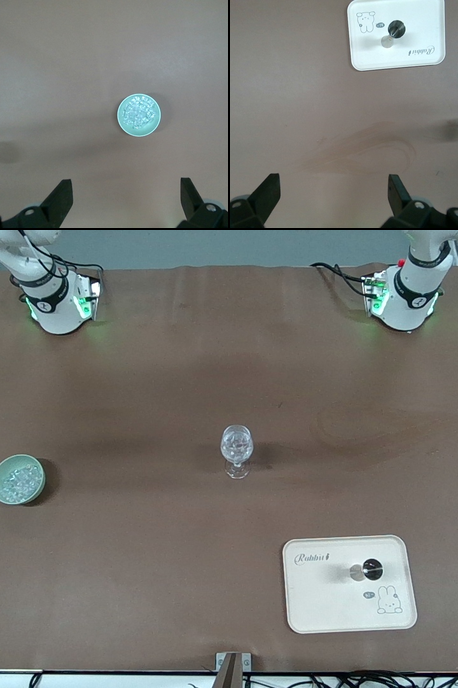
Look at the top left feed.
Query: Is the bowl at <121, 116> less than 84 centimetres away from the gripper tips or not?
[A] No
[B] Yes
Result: B
